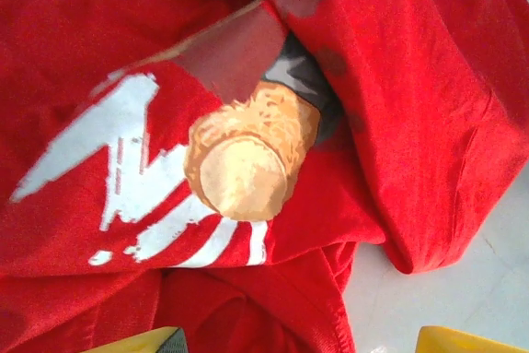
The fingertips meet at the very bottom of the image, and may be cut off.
how do i move the hand so it points straight at the red cloth at (444,77), left/right and up/down
Roughly is fine.
8 centimeters to the right / 5 centimeters up
